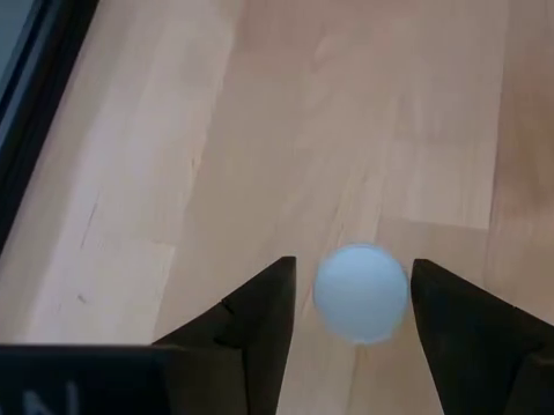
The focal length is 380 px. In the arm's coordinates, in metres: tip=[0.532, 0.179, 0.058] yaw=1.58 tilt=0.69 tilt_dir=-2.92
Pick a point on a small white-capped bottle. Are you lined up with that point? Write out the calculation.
Small white-capped bottle: pixel (362, 293)
Spot straight below the gripper: (355, 277)
Offset right in the image: about 0.002 m
Offset up in the image: about -0.006 m
Image right, in the arm's axes = (cos(yaw), sin(yaw)) = (cos(1.58), sin(1.58)) = (-0.009, 1.000)
Image up, in the arm's axes = (-sin(yaw), cos(yaw)) = (-1.000, -0.009)
Move = offset right * image right + offset up * image up = 0.002 * (-0.009, 1.000) + (-0.006) * (-1.000, -0.009) = (0.006, 0.002) m
Goal = tip + move = (0.532, 0.179) + (0.006, 0.002) = (0.538, 0.181) m
Length of the move = sqrt(0.006^2 + 0.002^2) = 0.006 m
Lined up (within 0.02 m)? 0.006 < 0.02, so yes
